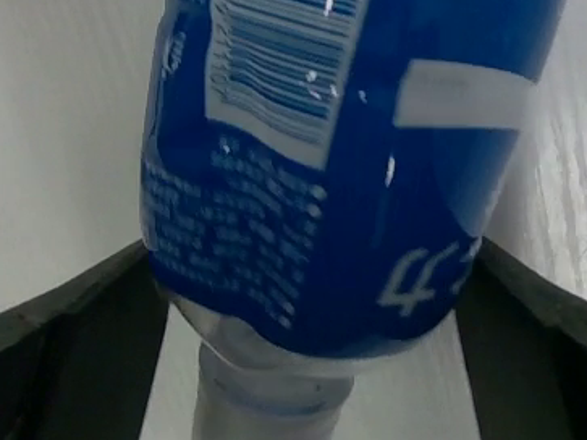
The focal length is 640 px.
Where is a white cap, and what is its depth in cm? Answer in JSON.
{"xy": [262, 424], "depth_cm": 11.9}
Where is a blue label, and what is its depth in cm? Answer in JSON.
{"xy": [356, 29], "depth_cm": 8.7}
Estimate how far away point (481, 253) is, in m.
0.12
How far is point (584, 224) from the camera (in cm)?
14.3
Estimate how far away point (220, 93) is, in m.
0.09
